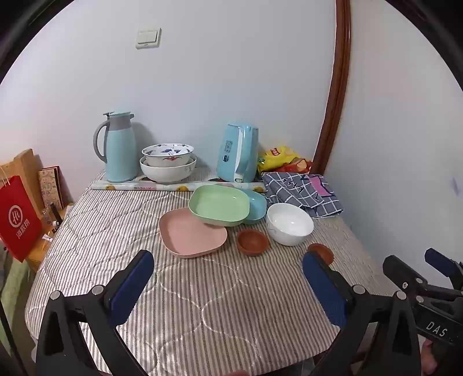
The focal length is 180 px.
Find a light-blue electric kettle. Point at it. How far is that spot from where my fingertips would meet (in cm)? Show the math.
Where the fingertips would meet: pixel (228, 247), depth ≈ 13.1 cm
Light-blue electric kettle: pixel (237, 163), depth ≈ 56.9 cm
Ahead = object depth − fingertip depth = 56.9 − 13.1 = 43.8 cm
Right of the fingertips ≈ 2.7 cm
Down from the fingertips ≈ -15.6 cm
Straight-line distance = √(ahead² + right² + down²) = √(43.8² + 2.7² + (-15.6)²) = 46.6 cm
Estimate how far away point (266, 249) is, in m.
0.397
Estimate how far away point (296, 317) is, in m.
0.260
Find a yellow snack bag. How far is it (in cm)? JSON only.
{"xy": [274, 158], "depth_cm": 66.0}
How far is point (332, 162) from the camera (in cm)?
72.8
